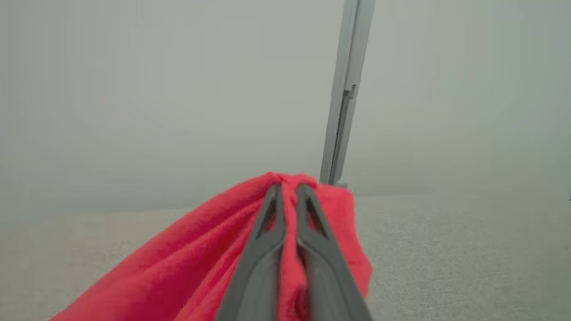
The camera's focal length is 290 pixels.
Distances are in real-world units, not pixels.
Pixel x=13, y=162 lies at a distance from pixel x=142, y=100 of about three hundred two millimetres.
Of the pair pixel x=142, y=100 and pixel x=549, y=65, the one farther out is pixel x=549, y=65.
When pixel x=193, y=36 and pixel x=414, y=297 are compared by distance to the camera, the closer is pixel x=414, y=297.
